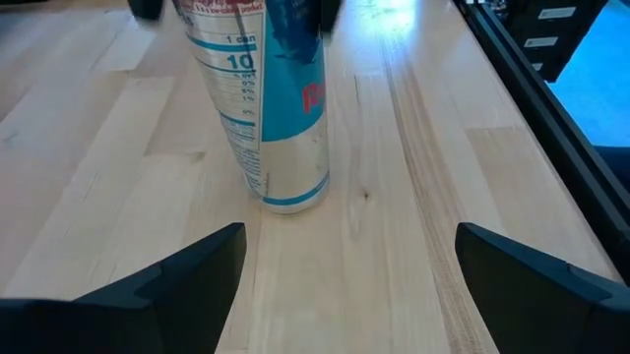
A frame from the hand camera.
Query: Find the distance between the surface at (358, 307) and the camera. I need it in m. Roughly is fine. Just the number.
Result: 0.16
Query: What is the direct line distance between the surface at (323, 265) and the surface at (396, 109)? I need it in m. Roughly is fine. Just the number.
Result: 0.14
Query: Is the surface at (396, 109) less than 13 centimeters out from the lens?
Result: nope
